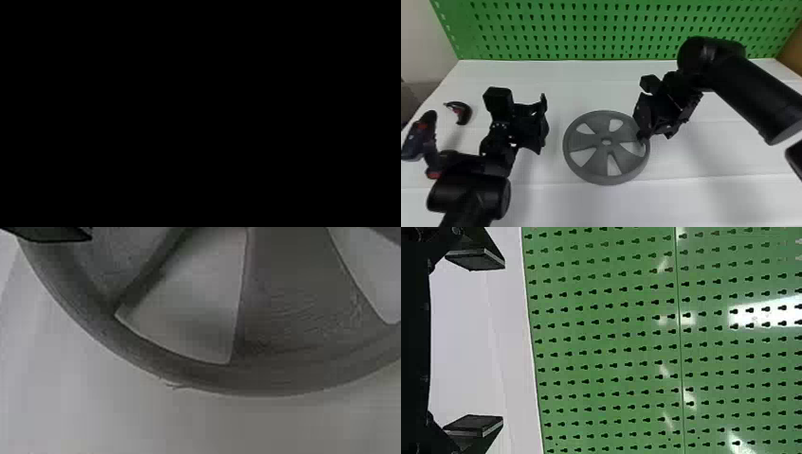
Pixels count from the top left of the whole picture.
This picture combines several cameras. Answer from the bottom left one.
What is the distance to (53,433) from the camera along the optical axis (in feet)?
0.812

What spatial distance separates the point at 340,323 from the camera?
7.94 inches

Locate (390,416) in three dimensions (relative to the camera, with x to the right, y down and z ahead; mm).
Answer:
(119, 48, 207)

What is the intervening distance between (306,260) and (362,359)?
6.9 cm

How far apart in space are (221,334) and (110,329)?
6.8cm

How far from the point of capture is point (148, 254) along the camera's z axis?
9.03 inches

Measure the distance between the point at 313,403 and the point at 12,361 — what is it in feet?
0.665

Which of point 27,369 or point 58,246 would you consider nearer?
point 58,246

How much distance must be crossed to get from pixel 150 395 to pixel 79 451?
5.9 cm

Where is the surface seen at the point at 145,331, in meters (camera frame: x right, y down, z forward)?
(-0.035, -0.006, 0.238)

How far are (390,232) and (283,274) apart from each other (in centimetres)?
7.9

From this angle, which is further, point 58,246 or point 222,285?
point 222,285

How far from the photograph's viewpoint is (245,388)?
0.184 meters

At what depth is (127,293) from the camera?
0.775 feet

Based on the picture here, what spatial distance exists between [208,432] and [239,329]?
69mm

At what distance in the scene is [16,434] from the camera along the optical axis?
0.252 metres

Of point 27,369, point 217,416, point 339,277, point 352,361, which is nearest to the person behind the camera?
point 352,361

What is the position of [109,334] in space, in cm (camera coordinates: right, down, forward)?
(-4.7, -0.3, 19.5)

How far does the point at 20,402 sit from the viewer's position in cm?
25.4

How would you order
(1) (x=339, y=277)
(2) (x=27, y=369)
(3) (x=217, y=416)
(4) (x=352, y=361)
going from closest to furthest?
(4) (x=352, y=361)
(1) (x=339, y=277)
(3) (x=217, y=416)
(2) (x=27, y=369)

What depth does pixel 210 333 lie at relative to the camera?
230mm

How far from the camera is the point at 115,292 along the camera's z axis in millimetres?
229
